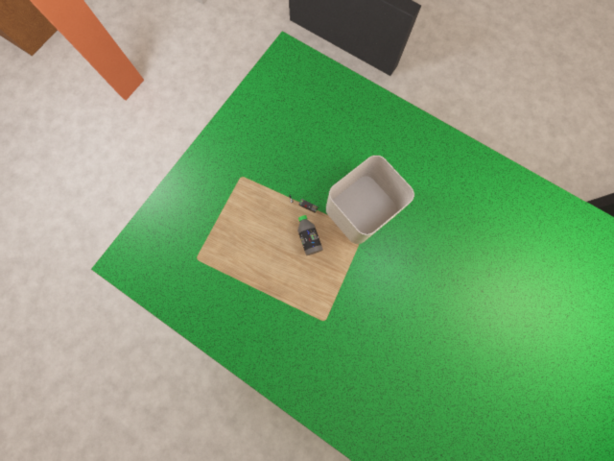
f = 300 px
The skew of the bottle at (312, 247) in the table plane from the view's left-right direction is 71 degrees.
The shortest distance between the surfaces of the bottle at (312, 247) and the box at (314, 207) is 2.9 cm.
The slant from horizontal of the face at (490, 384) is 0 degrees.
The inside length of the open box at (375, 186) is 21.2 cm.
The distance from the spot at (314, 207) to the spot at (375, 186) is 24.1 cm.
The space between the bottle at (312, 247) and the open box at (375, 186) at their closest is 6.6 cm.
